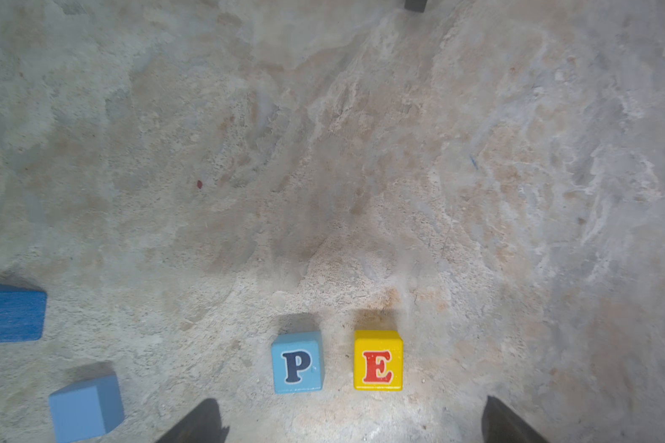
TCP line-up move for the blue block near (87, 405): 15.9 centimeters left, 6.8 centimeters down.
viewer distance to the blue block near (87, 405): 16.8 centimeters.
